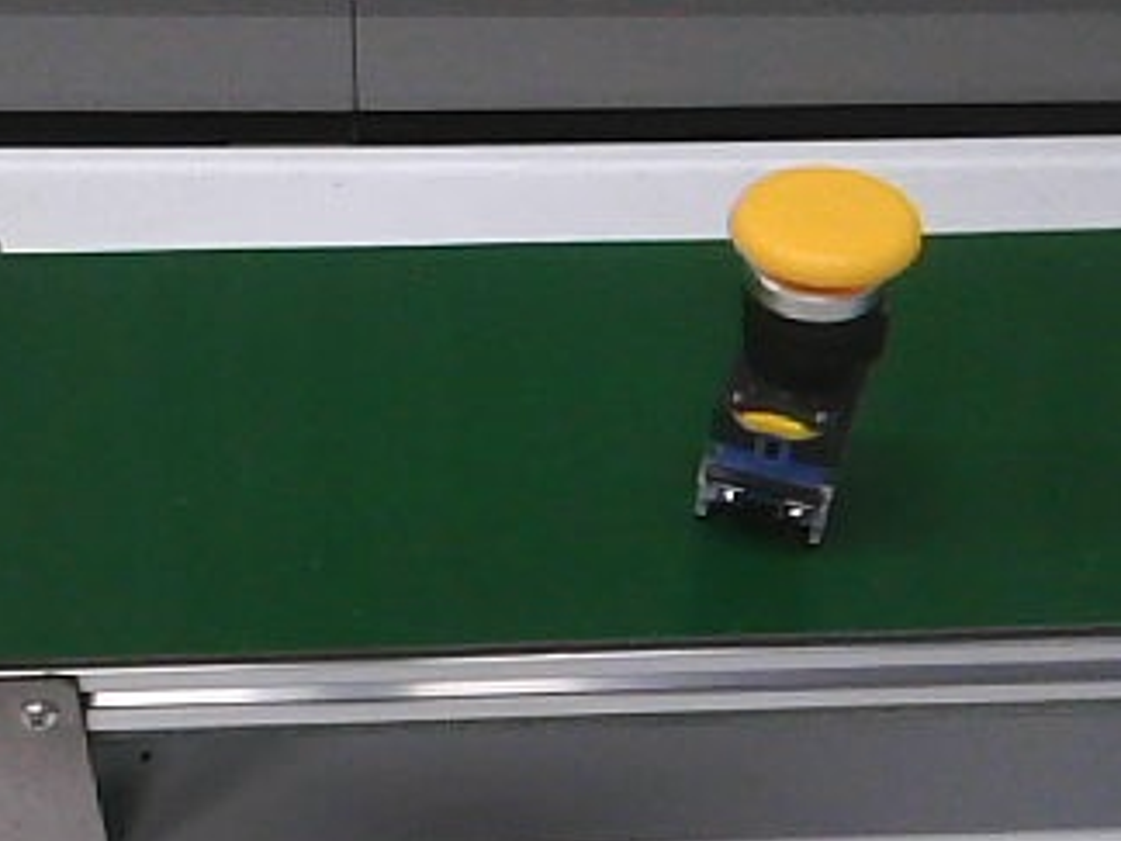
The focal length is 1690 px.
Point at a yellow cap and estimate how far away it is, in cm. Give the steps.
Position in the image: (814, 226)
Edges: (731, 230), (922, 230)
Size in the image = 922 - 731 = 191 px
Actual size ~ 3.7 cm
Distance = focal length * actual size / size in the image = 1690 * 3.7 / 191 = 32.7 cm
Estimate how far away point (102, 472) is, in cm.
39.4
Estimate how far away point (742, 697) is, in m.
0.369
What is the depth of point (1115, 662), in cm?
36.7
